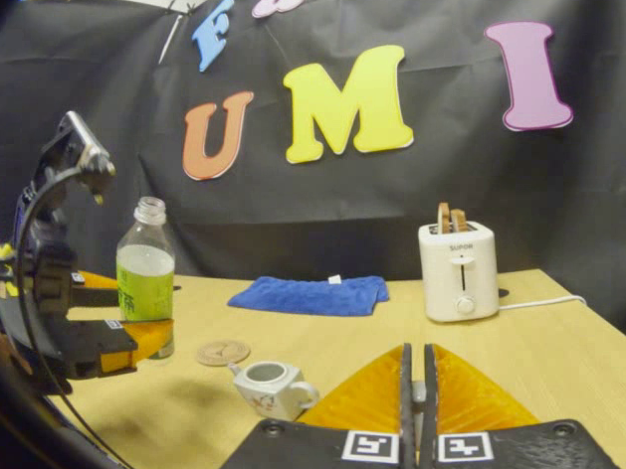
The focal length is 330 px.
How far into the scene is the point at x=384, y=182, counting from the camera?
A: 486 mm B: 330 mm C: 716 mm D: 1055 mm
C
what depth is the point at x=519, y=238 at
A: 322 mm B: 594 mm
B
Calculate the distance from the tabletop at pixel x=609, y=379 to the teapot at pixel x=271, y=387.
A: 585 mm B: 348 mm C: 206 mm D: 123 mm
B
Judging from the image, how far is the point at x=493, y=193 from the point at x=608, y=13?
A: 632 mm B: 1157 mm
A
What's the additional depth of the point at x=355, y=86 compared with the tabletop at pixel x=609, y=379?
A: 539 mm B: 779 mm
A
